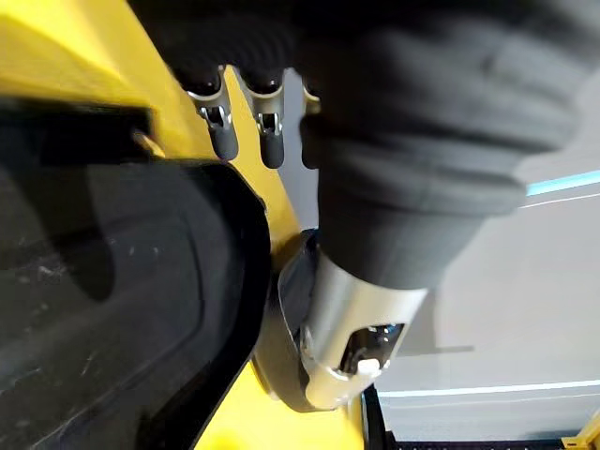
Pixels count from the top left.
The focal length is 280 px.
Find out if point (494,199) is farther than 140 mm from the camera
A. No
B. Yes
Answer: A.
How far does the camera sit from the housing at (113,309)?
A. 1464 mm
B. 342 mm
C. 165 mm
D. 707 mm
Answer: C.
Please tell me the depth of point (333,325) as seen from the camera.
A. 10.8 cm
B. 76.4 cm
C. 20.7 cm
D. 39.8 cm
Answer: A.
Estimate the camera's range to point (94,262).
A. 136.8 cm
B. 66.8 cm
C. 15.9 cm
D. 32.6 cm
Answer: C.
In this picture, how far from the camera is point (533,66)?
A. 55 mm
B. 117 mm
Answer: A.
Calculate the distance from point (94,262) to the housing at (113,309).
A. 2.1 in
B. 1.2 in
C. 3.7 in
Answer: B.
